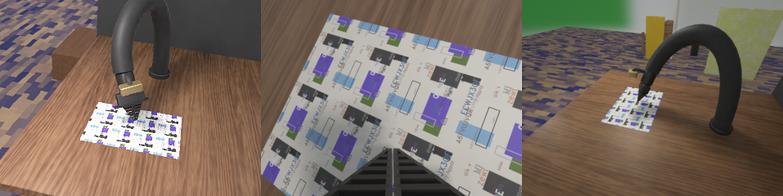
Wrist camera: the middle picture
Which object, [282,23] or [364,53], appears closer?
[364,53]

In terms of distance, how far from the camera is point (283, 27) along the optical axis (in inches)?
8.28

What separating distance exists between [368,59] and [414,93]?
0.065 meters

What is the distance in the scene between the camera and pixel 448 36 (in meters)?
0.149

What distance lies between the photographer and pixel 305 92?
7.02 inches

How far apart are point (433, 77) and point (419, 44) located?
0.038 metres

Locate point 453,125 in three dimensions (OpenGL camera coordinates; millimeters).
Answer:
(54, -24, -132)

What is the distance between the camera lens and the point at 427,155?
0.132 m

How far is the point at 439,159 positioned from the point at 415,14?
0.484 feet

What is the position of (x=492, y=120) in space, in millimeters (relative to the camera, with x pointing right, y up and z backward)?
(84, -19, -125)

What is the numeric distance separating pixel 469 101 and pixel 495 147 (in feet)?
0.135

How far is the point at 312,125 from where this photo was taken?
0.548ft

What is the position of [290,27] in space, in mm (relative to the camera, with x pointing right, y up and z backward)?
(-142, 99, -207)

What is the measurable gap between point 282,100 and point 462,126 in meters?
0.206

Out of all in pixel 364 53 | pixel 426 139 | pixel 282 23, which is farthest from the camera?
pixel 282 23

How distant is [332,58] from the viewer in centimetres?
17.8

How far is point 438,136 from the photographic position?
0.436ft

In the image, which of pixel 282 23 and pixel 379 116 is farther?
pixel 282 23

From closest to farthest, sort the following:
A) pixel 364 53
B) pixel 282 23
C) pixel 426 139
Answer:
1. pixel 426 139
2. pixel 364 53
3. pixel 282 23

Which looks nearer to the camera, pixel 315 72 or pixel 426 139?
pixel 426 139

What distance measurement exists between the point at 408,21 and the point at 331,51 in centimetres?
9.6

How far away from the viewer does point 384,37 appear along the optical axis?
0.545ft

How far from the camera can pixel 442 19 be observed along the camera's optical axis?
0.154m
